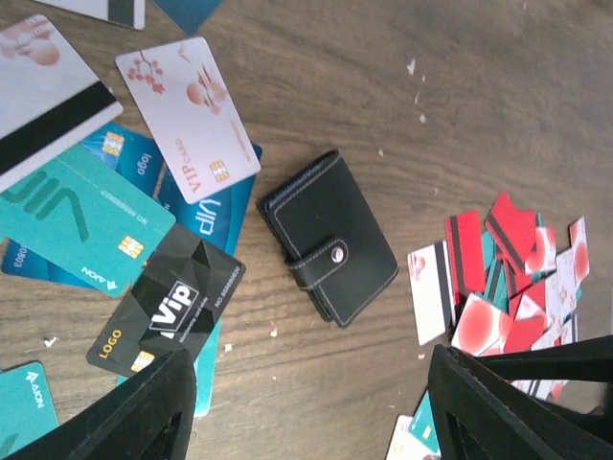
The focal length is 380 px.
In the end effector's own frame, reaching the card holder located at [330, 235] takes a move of 0.5 in to the right, 1.4 in down and 6.2 in forward.
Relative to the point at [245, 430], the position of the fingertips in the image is higher.
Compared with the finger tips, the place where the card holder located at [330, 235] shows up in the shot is higher.
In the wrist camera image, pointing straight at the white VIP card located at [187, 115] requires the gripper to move up.
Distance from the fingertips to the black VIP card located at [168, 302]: 5.6 in.
